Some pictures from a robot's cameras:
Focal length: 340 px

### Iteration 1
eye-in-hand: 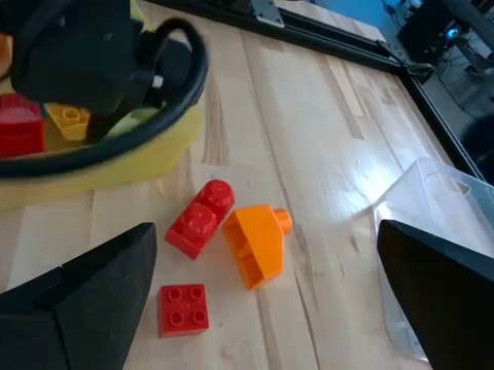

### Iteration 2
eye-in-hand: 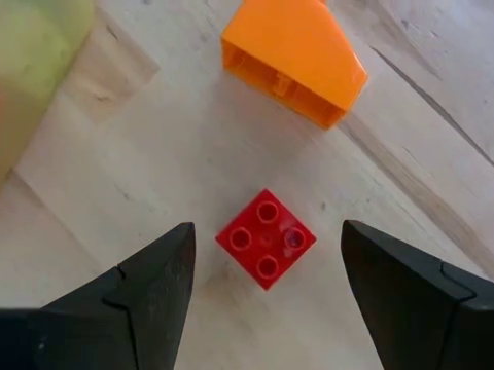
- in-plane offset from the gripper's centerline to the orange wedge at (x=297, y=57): Right 0.011 metres and up 0.056 metres.
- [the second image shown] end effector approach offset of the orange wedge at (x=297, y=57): 0.056 metres.
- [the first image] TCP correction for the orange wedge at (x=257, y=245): Left 0.001 metres and down 0.088 metres.
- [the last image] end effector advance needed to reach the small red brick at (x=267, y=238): 0.031 metres.
